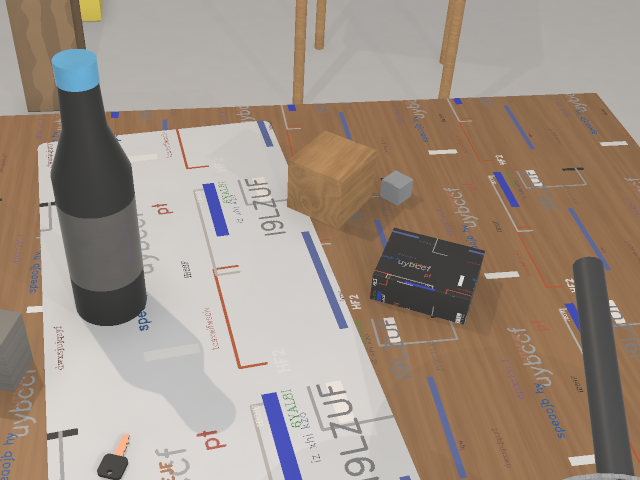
Between the bottle at (95, 199) and the cube at (396, 187), the one more in the foreground is the bottle.
The bottle at (95, 199) and the box at (427, 275) are 286 mm apart.
The spot at pixel (603, 299) lies at roughly 577 mm from the camera.
The key at (115, 461) and the spot at pixel (90, 283) are 148 mm apart.
In terms of distance to the camera, between the box at (427, 275) and the key at (115, 461) the larger belongs to the box.
The distance between the lens and the spot at pixel (370, 194) is 845 mm.
The distance from the camera to the spot at pixel (611, 172) is 909 mm.
